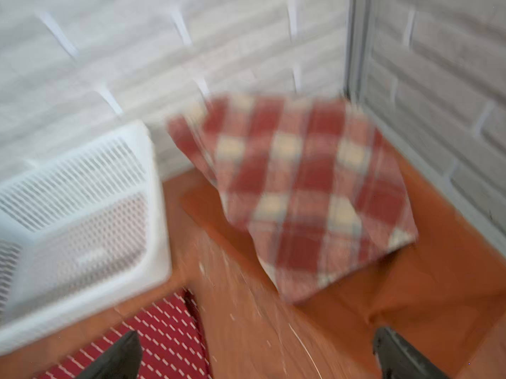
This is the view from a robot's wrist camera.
Give your best guess for how wide the red-and-cream plaid cloth skirt at (x=299, y=184) is.
A) 25 centimeters
B) 37 centimeters
Answer:
A
What's the length of the vector from the plain rust-orange cloth skirt at (x=429, y=290) to the red-and-cream plaid cloth skirt at (x=299, y=184)?
A) 10 centimeters
B) 68 centimeters
C) 19 centimeters
D) 36 centimeters
Answer:
C
Camera-to-red-and-cream plaid cloth skirt at (x=299, y=184) range?
A) 58 centimeters
B) 32 centimeters
Answer:
B
depth from camera for the plain rust-orange cloth skirt at (x=429, y=290)
A) 18 centimeters
B) 27 centimeters
Answer:
B
